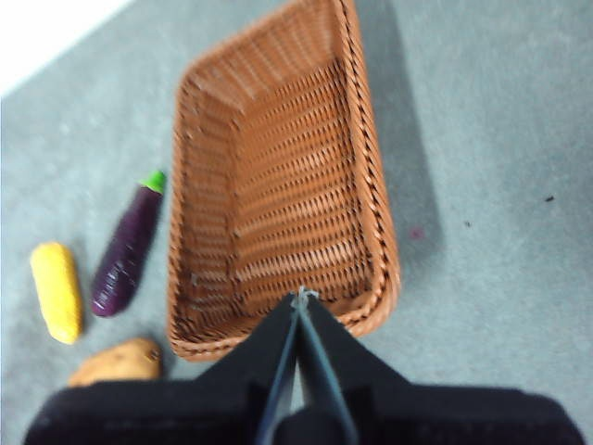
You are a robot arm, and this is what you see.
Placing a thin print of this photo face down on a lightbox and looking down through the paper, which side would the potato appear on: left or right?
right
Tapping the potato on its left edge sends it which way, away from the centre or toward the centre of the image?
toward the centre
